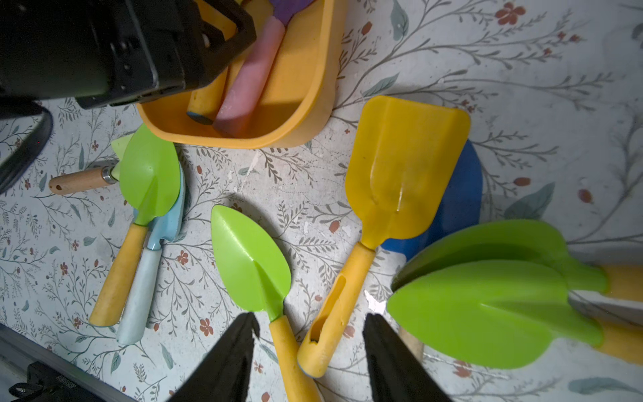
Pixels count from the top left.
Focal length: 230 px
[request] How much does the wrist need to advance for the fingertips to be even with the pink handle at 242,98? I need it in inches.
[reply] 5.6
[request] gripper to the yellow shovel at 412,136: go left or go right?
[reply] right
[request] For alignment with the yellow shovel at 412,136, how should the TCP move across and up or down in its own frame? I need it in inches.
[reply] right 2.6 / up 2.1
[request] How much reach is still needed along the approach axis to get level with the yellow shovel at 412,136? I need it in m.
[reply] 0.092
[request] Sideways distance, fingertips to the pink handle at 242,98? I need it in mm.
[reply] left 60
